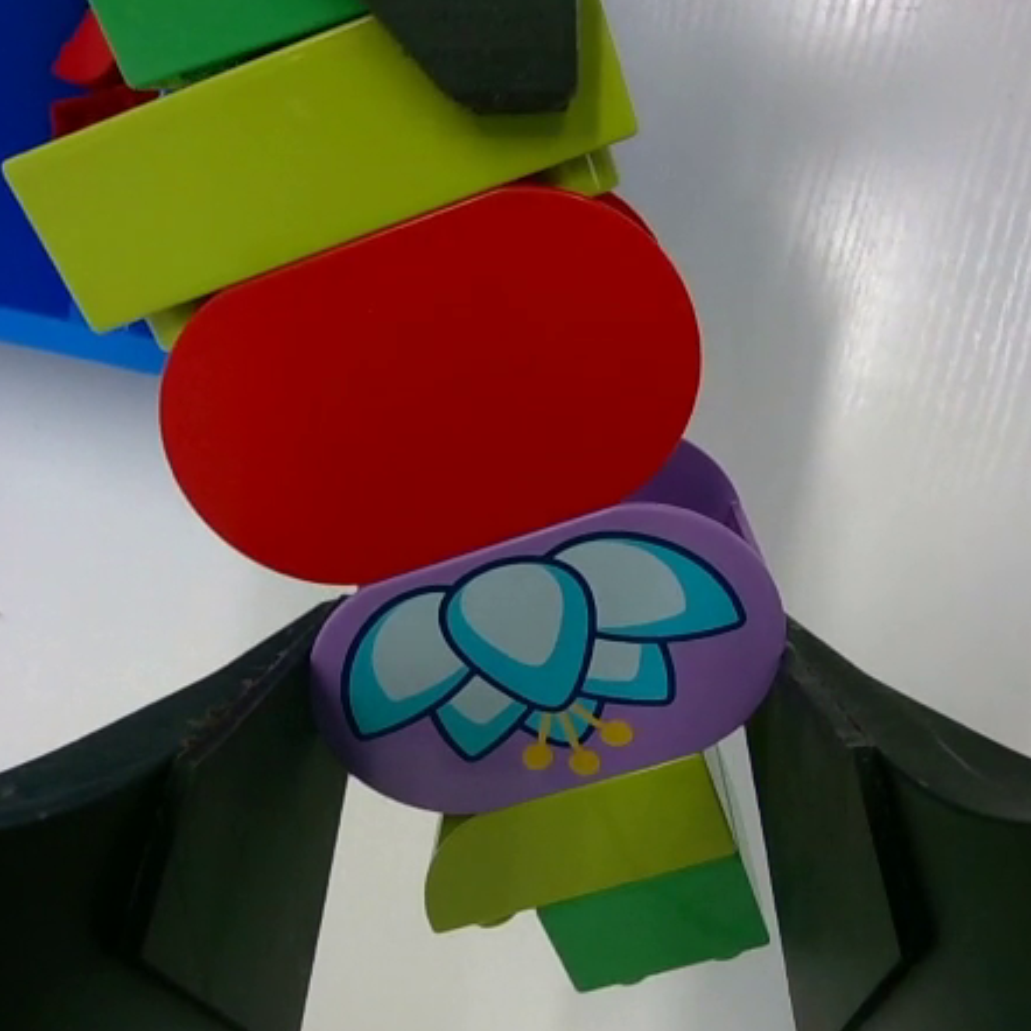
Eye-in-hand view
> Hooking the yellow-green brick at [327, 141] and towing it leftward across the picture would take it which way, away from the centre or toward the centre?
away from the centre
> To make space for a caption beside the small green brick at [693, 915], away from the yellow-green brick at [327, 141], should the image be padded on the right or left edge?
right
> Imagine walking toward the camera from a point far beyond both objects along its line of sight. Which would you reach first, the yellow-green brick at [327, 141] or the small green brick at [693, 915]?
the small green brick
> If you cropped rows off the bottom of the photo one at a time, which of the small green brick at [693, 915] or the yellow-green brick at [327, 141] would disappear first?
the small green brick
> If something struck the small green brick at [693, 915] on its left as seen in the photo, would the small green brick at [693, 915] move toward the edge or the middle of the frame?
the edge
